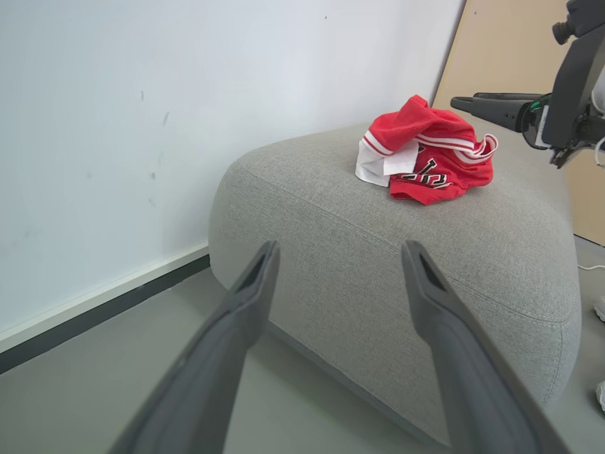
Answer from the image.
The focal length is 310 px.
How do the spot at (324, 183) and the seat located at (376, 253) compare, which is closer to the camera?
seat located at (376, 253)
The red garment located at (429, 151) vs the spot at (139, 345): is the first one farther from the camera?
no
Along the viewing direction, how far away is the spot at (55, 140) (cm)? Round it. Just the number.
42
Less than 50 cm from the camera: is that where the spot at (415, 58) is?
no
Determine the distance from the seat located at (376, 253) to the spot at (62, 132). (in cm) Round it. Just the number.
43
